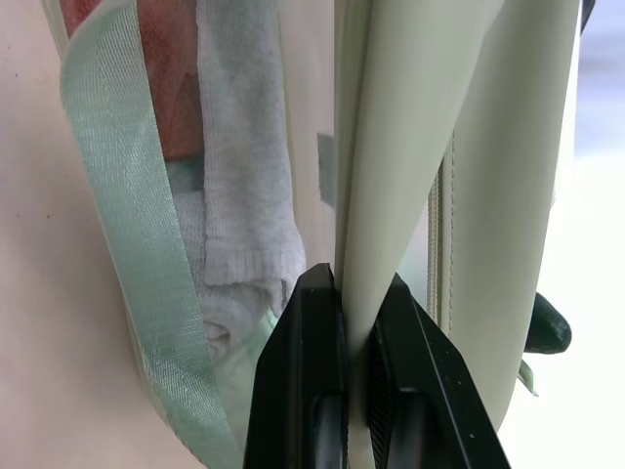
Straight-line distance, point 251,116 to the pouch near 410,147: 0.106 m.
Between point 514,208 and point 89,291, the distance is 0.174 m.
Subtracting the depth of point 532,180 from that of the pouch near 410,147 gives -0.029 m.
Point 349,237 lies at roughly 0.066 m from the camera.
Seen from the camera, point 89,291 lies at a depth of 0.175 m.
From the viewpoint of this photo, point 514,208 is 0.093 m away.
